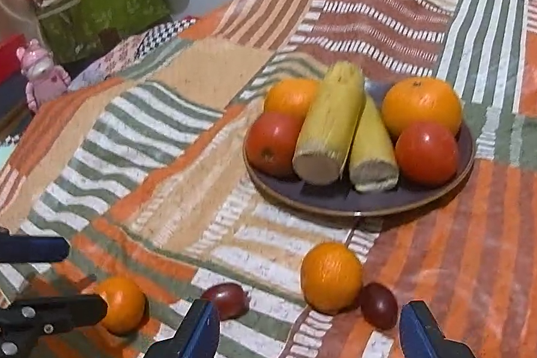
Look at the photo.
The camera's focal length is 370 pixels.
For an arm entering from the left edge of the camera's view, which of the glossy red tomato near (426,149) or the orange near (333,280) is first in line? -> the orange
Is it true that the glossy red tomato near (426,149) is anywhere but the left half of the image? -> yes
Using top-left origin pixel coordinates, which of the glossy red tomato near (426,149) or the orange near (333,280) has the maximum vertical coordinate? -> the orange
